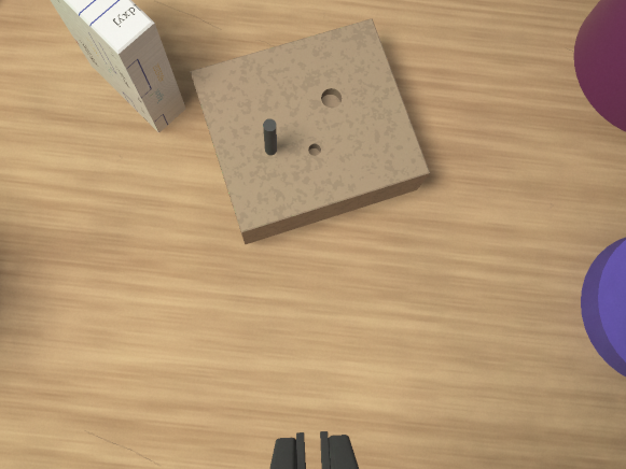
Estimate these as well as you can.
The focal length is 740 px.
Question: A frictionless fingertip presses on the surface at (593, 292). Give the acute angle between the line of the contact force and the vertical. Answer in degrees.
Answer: 89

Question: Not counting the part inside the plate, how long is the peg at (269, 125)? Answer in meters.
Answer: 0.03

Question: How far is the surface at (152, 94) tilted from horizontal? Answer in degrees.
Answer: 90

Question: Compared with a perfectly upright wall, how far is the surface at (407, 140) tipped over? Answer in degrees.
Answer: 90

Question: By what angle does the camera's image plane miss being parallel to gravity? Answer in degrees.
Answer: 80

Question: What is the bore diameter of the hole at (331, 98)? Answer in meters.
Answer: 0.01

